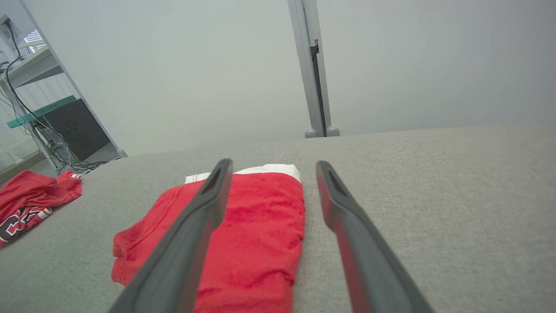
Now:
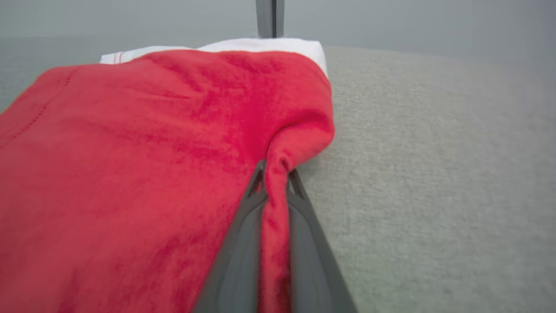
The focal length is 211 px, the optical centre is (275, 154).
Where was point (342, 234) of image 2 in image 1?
[404, 246]
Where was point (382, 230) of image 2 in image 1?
[428, 243]
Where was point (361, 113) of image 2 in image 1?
[403, 178]
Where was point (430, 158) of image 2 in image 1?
[454, 200]
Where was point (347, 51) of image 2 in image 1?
[385, 137]
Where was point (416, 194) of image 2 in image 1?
[447, 222]
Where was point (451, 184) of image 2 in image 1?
[472, 214]
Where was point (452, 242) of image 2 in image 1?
[475, 246]
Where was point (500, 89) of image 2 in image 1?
[508, 145]
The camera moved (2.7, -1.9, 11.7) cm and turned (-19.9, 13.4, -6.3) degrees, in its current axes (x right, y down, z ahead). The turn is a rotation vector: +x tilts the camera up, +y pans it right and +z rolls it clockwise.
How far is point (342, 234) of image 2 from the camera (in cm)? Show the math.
In image 1: (404, 246)
Lens distortion: small
Corrected for the turn = (404, 246) rotated by (19.9, -13.4, 6.3) degrees = (331, 171)
Shift in y = 171 - 234 = -63 px
Pixels from centre = 171 - 154 = 17 px
Depth = (focal length · move down - pixels from centre · move ahead) / shift = (211 · (-1.9) - 17 · 11.7) / (-63) = (-400.9 - 198.9) / (-63) = -599.8 / (-63) = 9.5 cm
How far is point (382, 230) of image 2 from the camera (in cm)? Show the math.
In image 1: (428, 243)
Lens distortion: small
Corrected for the turn = (428, 243) rotated by (19.9, -13.4, 6.3) degrees = (349, 170)
Shift in y = 170 - 230 = -60 px
Pixels from centre = 170 - 154 = 16 px
Depth = (focal length · move down - pixels from centre · move ahead) / shift = (211 · (-1.9) - 16 · 11.7) / (-60) = (-400.9 - 187.2) / (-60) = -588.1 / (-60) = 9.8 cm
